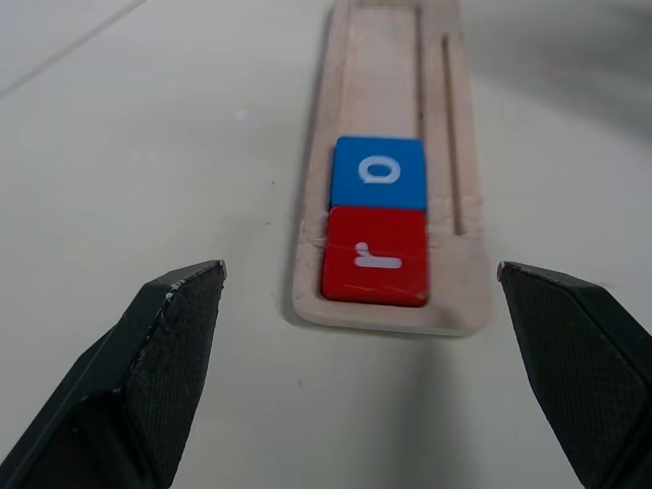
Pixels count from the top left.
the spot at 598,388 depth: 7 cm
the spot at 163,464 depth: 7 cm
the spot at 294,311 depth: 12 cm
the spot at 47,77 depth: 18 cm
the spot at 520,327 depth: 9 cm
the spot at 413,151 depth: 14 cm
